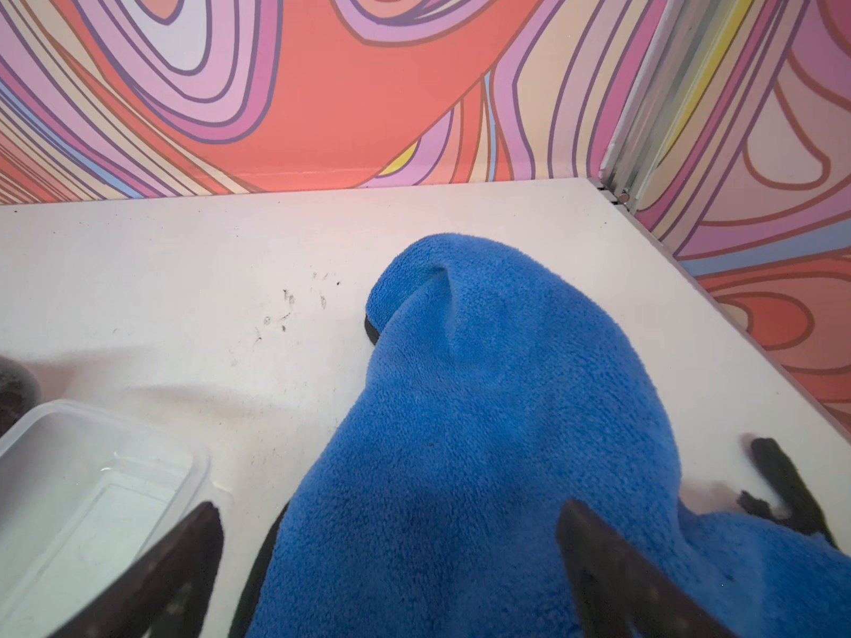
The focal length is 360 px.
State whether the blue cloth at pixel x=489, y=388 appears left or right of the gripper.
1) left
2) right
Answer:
2) right
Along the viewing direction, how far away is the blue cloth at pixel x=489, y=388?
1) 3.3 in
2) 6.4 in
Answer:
2) 6.4 in
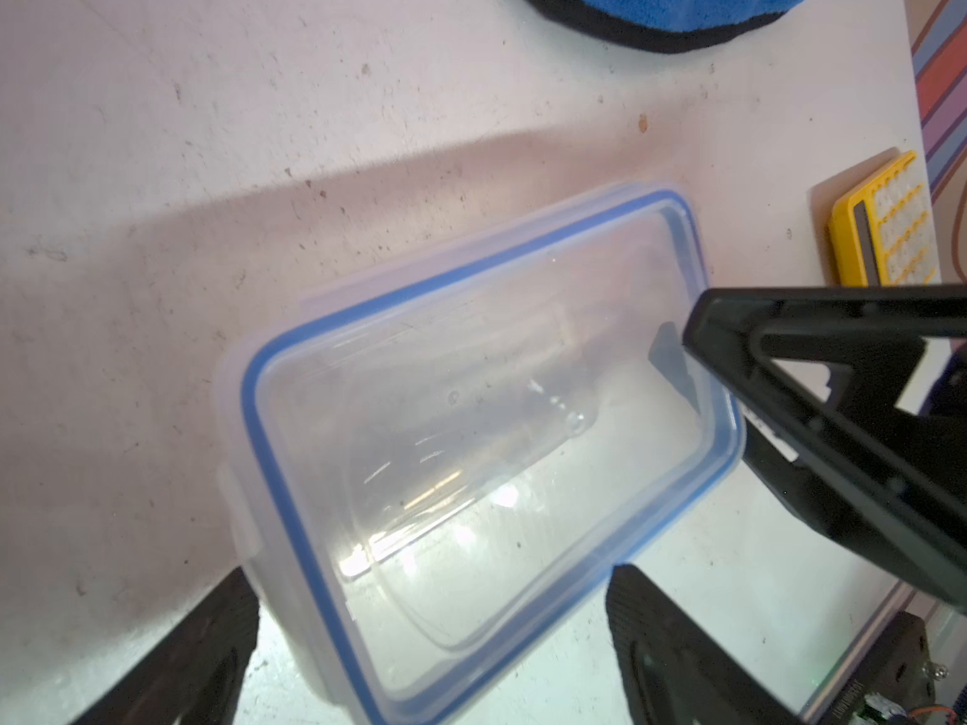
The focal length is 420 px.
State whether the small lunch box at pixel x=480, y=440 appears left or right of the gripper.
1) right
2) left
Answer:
1) right
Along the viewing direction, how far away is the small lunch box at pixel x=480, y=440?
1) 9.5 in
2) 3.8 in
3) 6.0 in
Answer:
3) 6.0 in
